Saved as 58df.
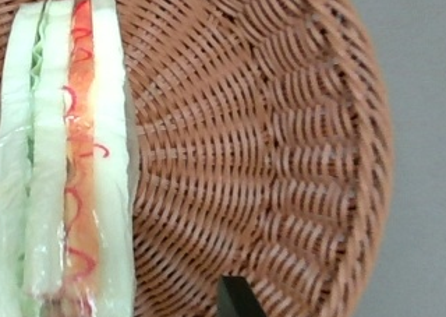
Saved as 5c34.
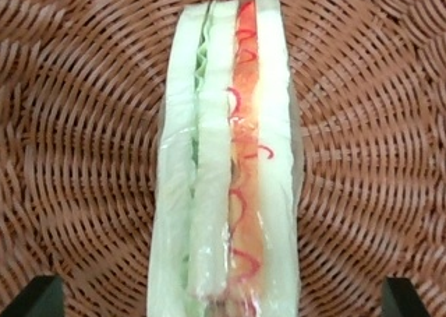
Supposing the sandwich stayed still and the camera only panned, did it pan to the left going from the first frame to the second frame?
Yes
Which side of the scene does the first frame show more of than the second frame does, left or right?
Right
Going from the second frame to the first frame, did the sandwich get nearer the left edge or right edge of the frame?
Left edge
